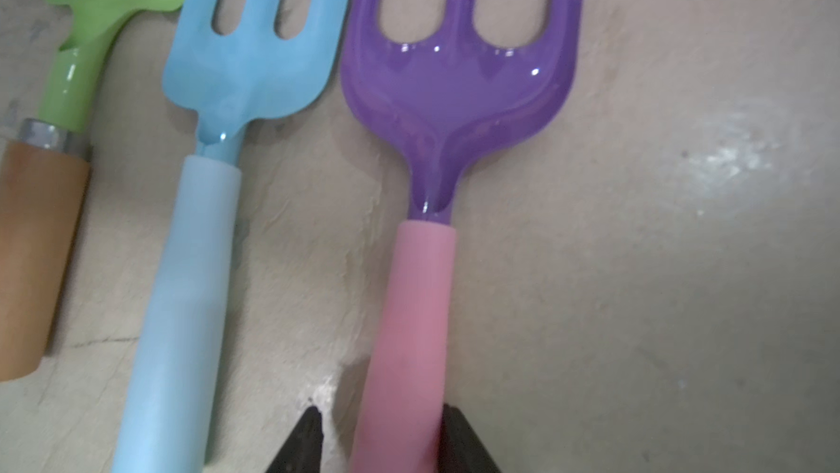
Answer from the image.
### Measuring horizontal pixel position from the image's left edge, is the yellow handle at column 16, row 338 farther from that edge than the pink handle at column 397, row 433?
no

### Coming at the pink handle at column 397, row 433 from the side opposite the yellow handle at column 16, row 338: is that the left or right in the camera image?
right

### If you swept your eyes down from the top edge of the picture, which of the yellow handle at column 16, row 338 or the pink handle at column 397, row 433 would you come to first?
the yellow handle

